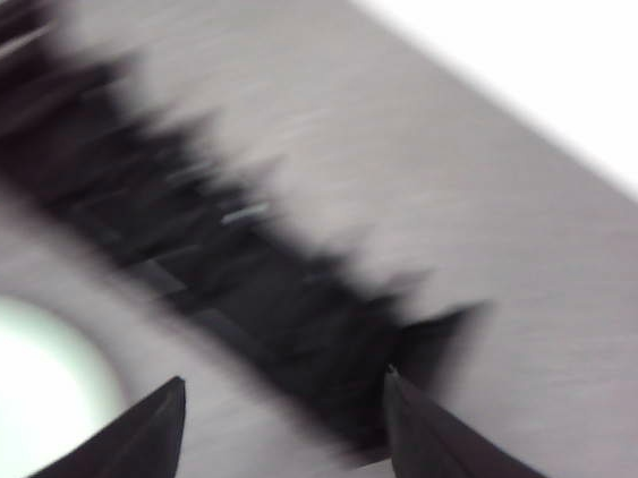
[request] Where along the depth axis is the green plate at x=5, y=385, counting from the camera? Answer in a sentence.
[reply] The camera is separated from the green plate at x=5, y=385 by 12.8 inches.
[request] left/right distance from the fingertips to the green plate at x=5, y=385
Answer in a sentence.
[reply] The off-center distance of the green plate at x=5, y=385 from the gripper centerline is 7.0 inches to the left.
[request] How should I move, left or right, to get my gripper in line with the rack at x=220, y=261? Answer in a sentence.
[reply] The rack at x=220, y=261 lies to the gripper's left.
